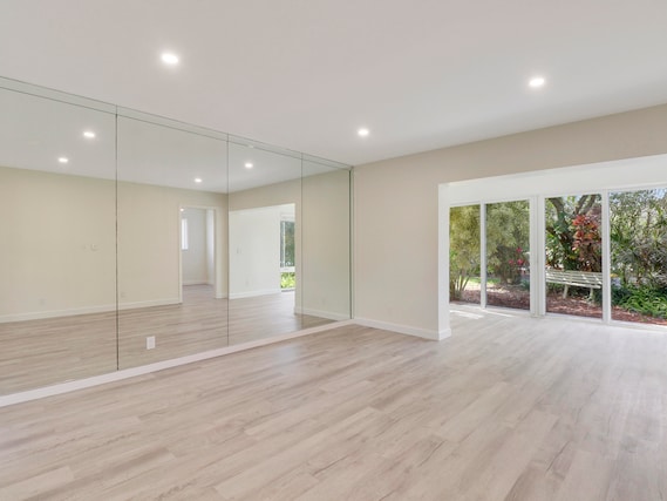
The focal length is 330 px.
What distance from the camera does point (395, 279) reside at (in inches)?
205

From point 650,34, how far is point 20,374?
5634mm

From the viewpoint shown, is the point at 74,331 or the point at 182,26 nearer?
the point at 182,26

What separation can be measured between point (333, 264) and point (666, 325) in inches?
207

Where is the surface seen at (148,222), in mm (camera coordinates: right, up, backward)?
(-2153, 328, -3991)

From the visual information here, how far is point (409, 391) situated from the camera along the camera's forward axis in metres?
3.06

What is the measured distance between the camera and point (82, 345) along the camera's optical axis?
3632mm

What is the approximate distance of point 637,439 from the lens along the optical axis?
7.27 ft

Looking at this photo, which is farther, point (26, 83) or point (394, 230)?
point (394, 230)

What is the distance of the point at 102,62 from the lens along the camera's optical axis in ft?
8.43

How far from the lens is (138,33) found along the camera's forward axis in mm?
2209

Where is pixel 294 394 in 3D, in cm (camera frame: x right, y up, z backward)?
(-34, -130, -302)

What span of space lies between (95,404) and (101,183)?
2169 mm

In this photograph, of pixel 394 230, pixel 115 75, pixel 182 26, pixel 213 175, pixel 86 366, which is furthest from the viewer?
pixel 394 230

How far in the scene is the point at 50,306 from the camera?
11.6ft

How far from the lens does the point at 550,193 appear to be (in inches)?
235

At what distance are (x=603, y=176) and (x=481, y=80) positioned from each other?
4.22 meters

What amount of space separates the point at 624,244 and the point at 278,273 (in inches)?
221

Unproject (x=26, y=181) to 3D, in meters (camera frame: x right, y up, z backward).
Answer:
(-3.04, 0.69, -3.44)

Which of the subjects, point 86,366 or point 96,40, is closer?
point 96,40

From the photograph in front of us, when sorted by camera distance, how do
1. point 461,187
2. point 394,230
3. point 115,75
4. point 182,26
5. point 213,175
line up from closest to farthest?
point 182,26, point 115,75, point 213,175, point 394,230, point 461,187

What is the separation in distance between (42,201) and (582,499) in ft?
16.1

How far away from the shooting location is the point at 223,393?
3.06 m
